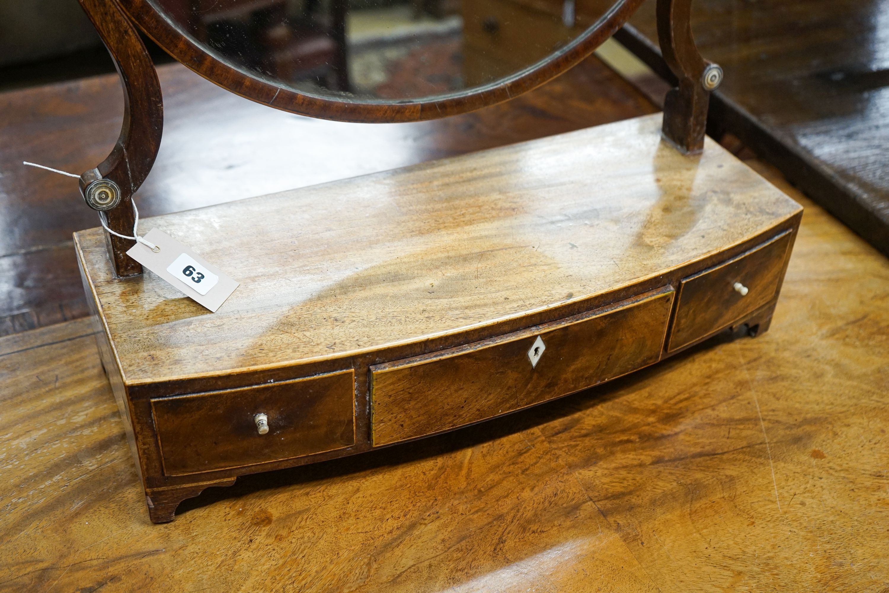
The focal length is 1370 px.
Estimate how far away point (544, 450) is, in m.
0.796
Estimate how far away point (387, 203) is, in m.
0.805
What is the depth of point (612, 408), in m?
0.824
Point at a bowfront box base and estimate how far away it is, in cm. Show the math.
Pixel: (432, 297)
Edges: (112, 382), (795, 206)
Apparent span = √((795 − 112)² + (382 − 206)²) = 705 px
Actual span ≈ 38.7 cm
Distance = focal length × actual span ÷ apparent span = 1370 × 38.7 ÷ 705 = 75.2 cm
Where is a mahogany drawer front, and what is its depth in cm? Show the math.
Pixel: (512, 371)
Edges: (373, 413), (667, 323)
Apparent span = √((667 − 373)² + (413 − 323)²) = 307 px
Actual span ≈ 16.7 cm
Distance = focal length × actual span ÷ apparent span = 1370 × 16.7 ÷ 307 = 74.5 cm
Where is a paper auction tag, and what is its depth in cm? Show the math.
Pixel: (184, 269)
Edges: (137, 243), (228, 297)
Apparent span = √((228 − 137)² + (297 − 243)²) = 106 px
Actual span ≈ 5.6 cm
Distance = focal length × actual span ÷ apparent span = 1370 × 5.6 ÷ 106 = 72.4 cm
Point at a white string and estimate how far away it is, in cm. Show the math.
Pixel: (102, 214)
Edges: (22, 161), (159, 250)
Apparent span = √((159 − 22)² + (250 − 161)²) = 163 px
Actual span ≈ 8.6 cm
Distance = focal length × actual span ÷ apparent span = 1370 × 8.6 ÷ 163 = 72.3 cm
